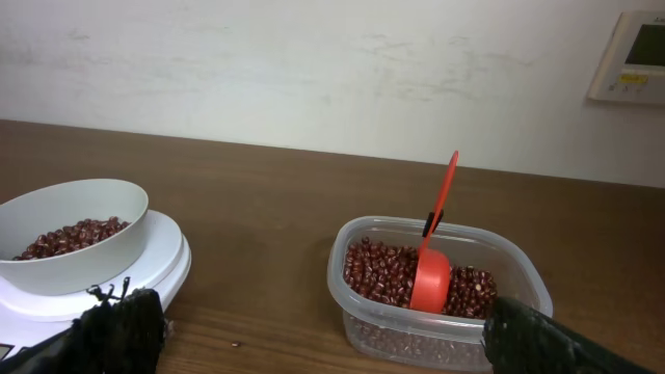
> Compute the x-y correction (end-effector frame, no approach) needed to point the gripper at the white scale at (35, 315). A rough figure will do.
Approximately 0.22 m left and 0.12 m down.
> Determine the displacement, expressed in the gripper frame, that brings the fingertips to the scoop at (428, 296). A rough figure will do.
Using the gripper's own axes, the move from the fingertips to the scoop at (428, 296) is 0.08 m right, 0.11 m down and 0.13 m forward.
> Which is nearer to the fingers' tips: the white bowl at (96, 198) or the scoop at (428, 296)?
The scoop is nearer.
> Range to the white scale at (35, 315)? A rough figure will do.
I'd say 0.25 m.
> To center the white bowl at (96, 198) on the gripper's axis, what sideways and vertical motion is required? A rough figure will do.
The gripper should go 0.23 m left and 0.08 m down.
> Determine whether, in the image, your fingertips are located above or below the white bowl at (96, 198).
In the image, the fingertips are below the white bowl at (96, 198).
